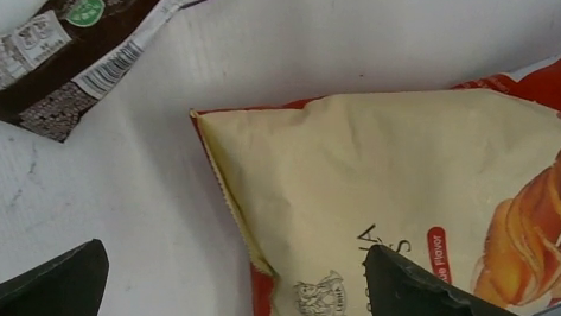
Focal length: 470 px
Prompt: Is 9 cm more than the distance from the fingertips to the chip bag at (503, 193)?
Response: No.

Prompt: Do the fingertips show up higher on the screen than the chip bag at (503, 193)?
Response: No.

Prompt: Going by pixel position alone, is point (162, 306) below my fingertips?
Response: Yes.

